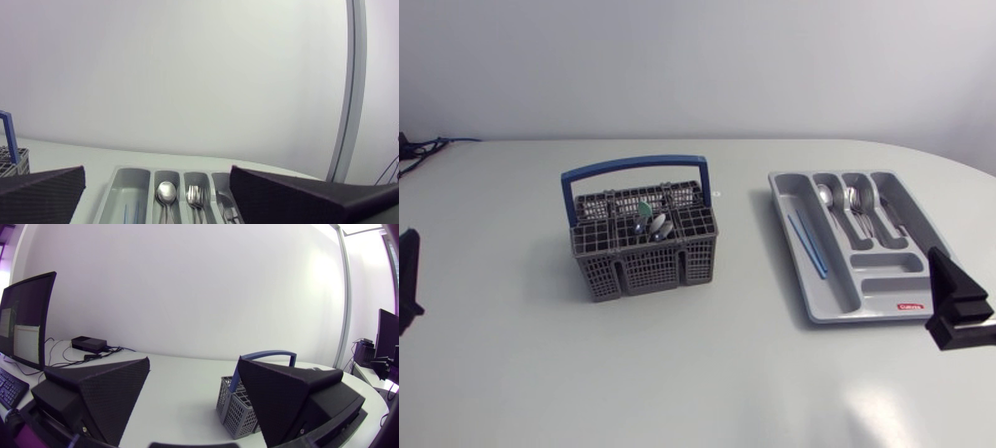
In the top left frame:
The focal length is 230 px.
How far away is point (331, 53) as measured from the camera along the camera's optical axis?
831 mm

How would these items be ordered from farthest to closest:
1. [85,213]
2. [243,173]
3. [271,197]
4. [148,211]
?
[85,213]
[148,211]
[243,173]
[271,197]

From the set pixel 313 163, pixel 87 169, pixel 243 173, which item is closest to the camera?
pixel 243 173

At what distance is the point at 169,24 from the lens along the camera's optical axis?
74.2 centimetres

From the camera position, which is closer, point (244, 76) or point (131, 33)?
point (131, 33)

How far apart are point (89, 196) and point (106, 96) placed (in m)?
0.396

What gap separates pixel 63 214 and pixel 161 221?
37.6 centimetres

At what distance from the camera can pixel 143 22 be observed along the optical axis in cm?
72.9

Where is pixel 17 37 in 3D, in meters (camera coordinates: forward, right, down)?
(0.664, -0.687, -0.296)

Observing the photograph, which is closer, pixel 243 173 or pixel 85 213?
pixel 243 173

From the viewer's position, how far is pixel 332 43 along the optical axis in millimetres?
824

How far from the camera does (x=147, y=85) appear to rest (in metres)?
0.767

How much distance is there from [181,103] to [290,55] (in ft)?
1.450

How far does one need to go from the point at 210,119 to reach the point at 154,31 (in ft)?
1.168

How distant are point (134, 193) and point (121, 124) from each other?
1.114 feet

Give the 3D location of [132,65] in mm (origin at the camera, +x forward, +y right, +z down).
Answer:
(750, -219, -158)

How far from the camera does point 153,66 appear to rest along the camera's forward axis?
75.9cm

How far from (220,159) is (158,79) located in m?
0.342

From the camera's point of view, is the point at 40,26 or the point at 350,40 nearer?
the point at 350,40

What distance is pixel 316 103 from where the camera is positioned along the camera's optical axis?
856 mm

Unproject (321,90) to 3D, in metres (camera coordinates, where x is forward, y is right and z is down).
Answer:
(0.850, 0.495, -0.083)

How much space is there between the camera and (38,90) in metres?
0.715

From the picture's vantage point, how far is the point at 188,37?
0.758 metres
